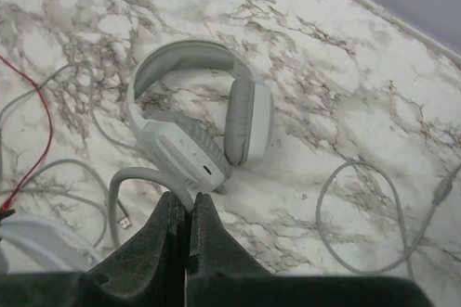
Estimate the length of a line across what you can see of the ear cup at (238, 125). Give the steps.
Real size: about 10.5 cm
Opposite edges: (234, 164), (243, 78)
Apparent size = sqrt((243 - 234)^2 + (164 - 78)^2) = 86 px
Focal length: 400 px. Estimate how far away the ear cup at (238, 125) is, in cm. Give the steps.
Depth = focal length * real size / apparent size = 400 * 10.5 / 86 = 48.8 cm
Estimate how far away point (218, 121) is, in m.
0.56
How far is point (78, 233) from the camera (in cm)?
53.5
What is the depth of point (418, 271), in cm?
48.6
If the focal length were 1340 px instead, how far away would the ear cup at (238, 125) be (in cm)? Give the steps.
Depth = focal length * real size / apparent size = 1340 * 10.5 / 86 = 163.6 cm
